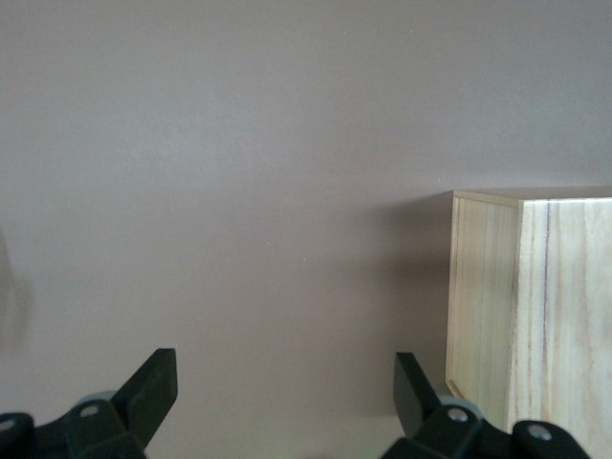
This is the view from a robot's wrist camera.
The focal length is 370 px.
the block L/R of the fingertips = right
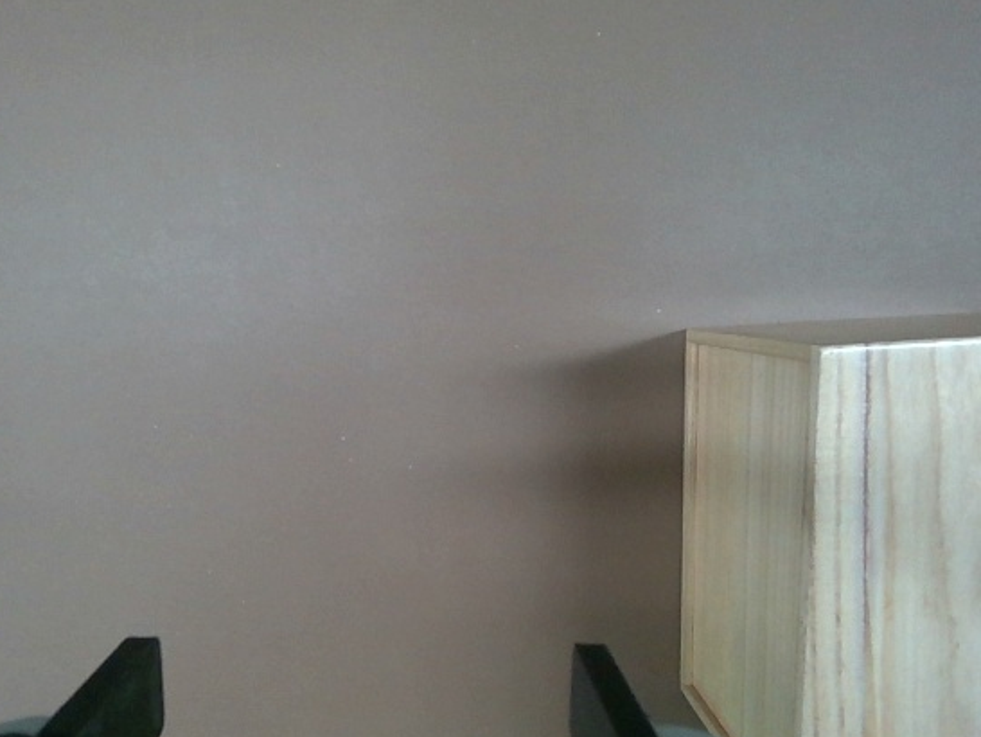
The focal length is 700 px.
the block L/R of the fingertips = right
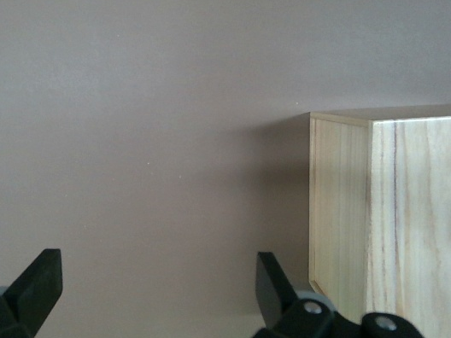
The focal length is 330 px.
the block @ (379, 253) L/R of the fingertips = right
